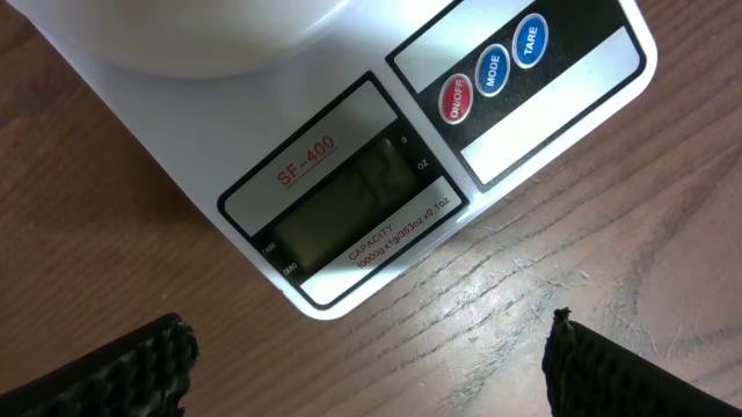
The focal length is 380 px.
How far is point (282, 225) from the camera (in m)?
0.130
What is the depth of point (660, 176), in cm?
14.5
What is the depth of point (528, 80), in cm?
12.2
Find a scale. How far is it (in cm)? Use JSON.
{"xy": [341, 152], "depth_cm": 12.4}
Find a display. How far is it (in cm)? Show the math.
Pixel: (375, 185)
Edge pixels: (287, 252), (404, 162)
Apparent size = sqrt((404 - 287)^2 + (252 - 162)^2) = 148 px
Actual size ≈ 5.1 cm
Depth = focal length * actual size / apparent size = 380 * 5.1 / 148 = 13.1 cm
